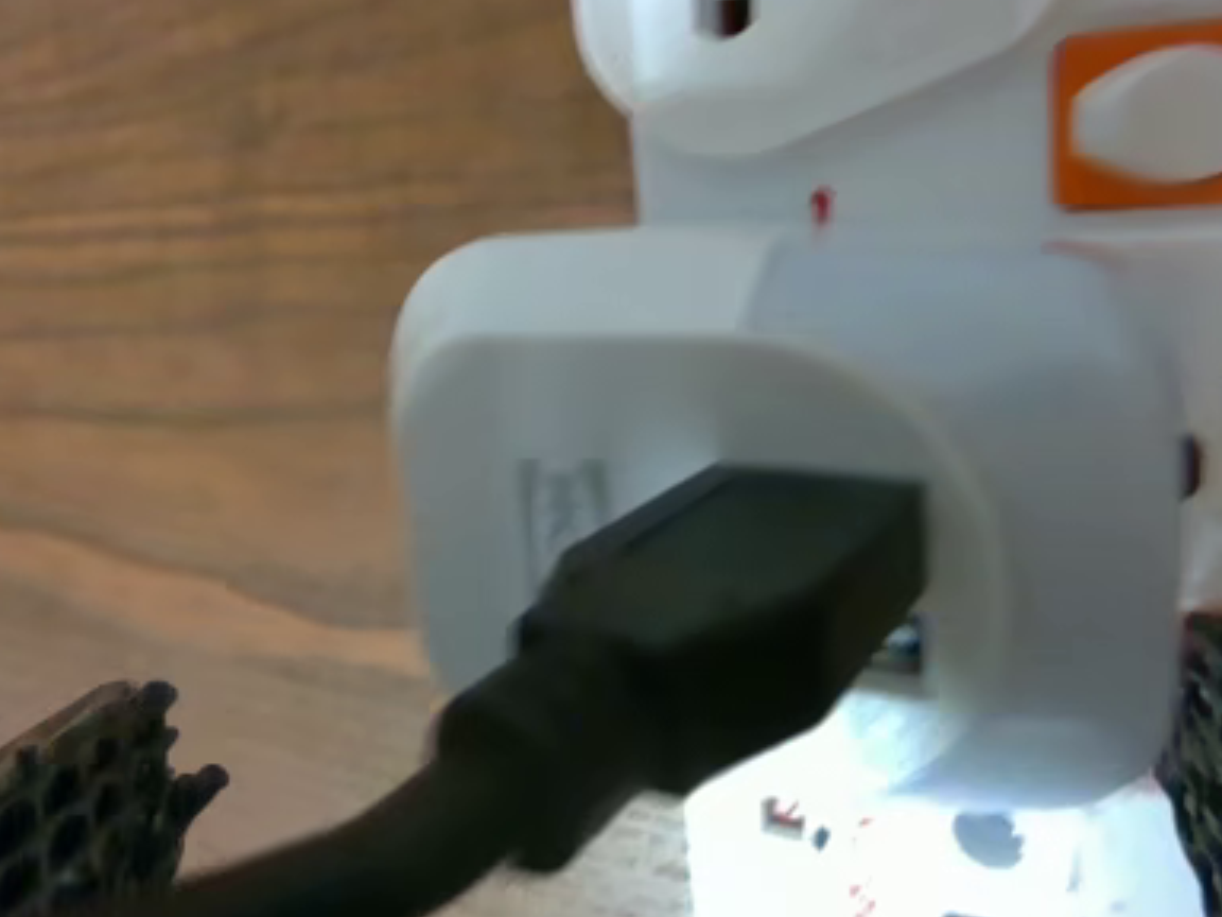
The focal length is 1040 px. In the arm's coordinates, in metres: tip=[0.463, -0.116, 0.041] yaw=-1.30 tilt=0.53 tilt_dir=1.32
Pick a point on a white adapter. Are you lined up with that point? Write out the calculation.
White adapter: pixel (622, 358)
Where the gripper would land: (793, 566)
Error right in the image ≈ 0.004 m
Error up in the image ≈ 0.038 m
Image right, in the arm's axes = (cos(yaw), sin(yaw)) = (cos(-1.30), sin(-1.30)) = (0.267, -0.964)
Image up, in the arm's axes = (-sin(yaw), cos(yaw)) = (0.964, 0.267)
Move = error right × image right + error up × image up = 0.004 × (0.267, -0.964) + 0.038 × (0.964, 0.267) = (0.038, 0.006) m
Target = tip + move = (0.463, -0.116) + (0.038, 0.006) = (0.501, -0.110) m
Distance to move = √(0.038² + 0.006²) = 0.038 m
Lined up (within 0.02 m)? 0.038 ≥ 0.02, so no
